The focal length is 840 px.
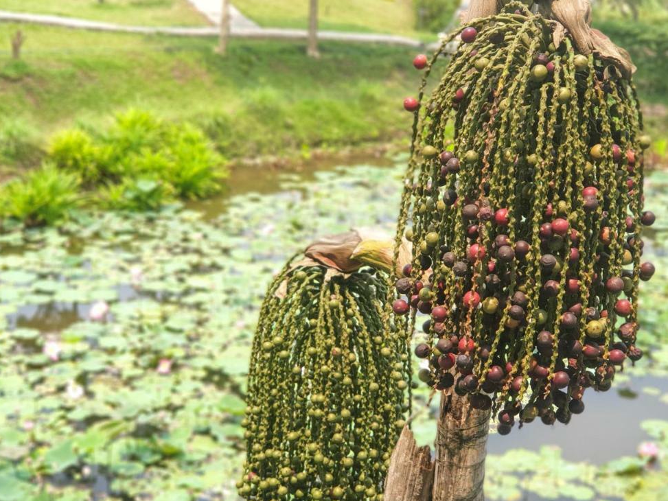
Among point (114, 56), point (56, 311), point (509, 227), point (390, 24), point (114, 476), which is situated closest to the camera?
point (509, 227)

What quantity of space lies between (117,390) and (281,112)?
26.8 feet

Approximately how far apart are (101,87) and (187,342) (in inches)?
287

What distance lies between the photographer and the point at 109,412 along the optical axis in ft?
16.3

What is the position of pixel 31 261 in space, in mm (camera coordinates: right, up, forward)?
(-2622, -98, 7347)

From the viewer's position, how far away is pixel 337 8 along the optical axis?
2137cm

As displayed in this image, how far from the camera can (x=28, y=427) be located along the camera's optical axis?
180 inches

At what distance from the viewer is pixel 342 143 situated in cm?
1310

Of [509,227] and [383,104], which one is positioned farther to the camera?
[383,104]

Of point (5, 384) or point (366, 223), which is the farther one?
point (366, 223)

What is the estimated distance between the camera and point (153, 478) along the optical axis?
451 cm

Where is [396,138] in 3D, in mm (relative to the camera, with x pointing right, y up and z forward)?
(1036, 1862, 13938)

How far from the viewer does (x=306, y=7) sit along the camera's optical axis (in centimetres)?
2005

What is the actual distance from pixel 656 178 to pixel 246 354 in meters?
6.97

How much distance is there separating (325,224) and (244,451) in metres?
4.11

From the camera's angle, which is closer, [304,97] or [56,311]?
[56,311]

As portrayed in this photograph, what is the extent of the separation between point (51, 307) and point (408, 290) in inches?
230

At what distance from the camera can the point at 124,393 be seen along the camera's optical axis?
513 centimetres

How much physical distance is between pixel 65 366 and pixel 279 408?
4.24 m

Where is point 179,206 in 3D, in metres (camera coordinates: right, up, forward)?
(-1.68, 0.48, 9.19)

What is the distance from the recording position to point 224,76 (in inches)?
540

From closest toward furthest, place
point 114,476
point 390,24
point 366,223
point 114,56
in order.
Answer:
point 114,476
point 366,223
point 114,56
point 390,24

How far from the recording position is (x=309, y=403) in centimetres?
159
